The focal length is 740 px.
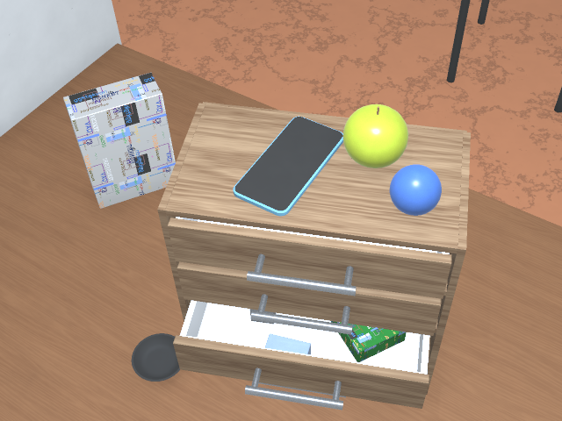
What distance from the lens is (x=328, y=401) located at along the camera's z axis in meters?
0.909

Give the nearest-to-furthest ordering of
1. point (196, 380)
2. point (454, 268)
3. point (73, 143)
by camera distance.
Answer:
point (454, 268) < point (196, 380) < point (73, 143)

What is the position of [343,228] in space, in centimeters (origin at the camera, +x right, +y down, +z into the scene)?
(7.0, 2.0, 82.2)

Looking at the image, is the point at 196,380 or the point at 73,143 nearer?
the point at 196,380

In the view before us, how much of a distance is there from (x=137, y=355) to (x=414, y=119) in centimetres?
164.7

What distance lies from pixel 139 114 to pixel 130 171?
0.122 metres

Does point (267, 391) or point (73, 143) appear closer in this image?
point (267, 391)

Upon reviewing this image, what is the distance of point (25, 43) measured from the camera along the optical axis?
1385mm

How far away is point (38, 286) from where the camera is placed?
1.196 meters

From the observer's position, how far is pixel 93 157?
1.211 m

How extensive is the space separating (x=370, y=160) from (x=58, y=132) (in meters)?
0.799

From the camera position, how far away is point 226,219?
2.746ft

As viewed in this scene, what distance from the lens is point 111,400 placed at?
3.487ft

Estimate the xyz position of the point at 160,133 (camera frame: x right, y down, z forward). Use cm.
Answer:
(-20.1, -12.8, 123.3)

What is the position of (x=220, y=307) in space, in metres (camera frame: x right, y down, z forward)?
(-0.085, 0.138, 1.049)

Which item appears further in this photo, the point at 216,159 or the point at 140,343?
the point at 140,343

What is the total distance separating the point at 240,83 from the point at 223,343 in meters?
1.832

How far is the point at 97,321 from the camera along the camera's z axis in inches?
45.27

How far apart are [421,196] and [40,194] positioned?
2.594ft

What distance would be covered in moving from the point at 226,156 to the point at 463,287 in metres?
0.487

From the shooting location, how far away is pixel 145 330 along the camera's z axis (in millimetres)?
1138

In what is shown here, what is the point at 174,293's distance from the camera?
1.180 meters

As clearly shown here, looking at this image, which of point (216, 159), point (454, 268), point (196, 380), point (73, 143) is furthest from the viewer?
point (73, 143)
